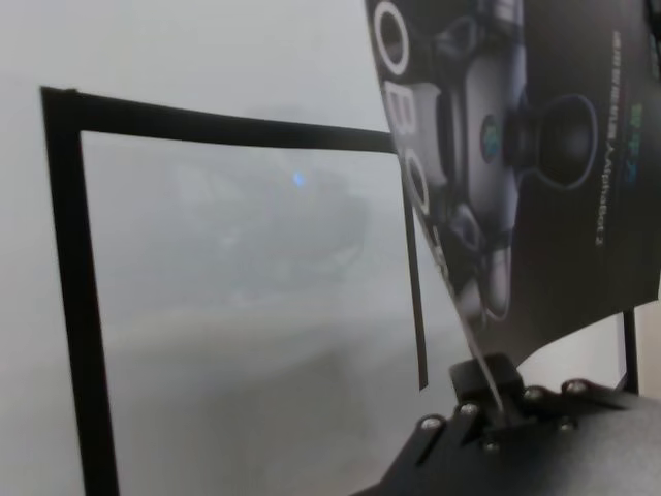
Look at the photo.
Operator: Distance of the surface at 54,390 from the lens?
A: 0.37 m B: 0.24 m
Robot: B: 0.24 m
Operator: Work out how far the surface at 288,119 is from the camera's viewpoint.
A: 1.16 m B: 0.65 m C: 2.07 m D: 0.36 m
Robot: D: 0.36 m
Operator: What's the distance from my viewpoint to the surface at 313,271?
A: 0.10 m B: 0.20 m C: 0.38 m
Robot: C: 0.38 m
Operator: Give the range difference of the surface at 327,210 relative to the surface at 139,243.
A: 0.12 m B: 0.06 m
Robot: A: 0.12 m
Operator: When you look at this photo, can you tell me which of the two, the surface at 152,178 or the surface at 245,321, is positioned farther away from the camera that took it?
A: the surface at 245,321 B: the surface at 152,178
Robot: A: the surface at 245,321
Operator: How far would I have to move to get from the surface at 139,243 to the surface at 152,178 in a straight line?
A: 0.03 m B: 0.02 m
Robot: A: 0.03 m
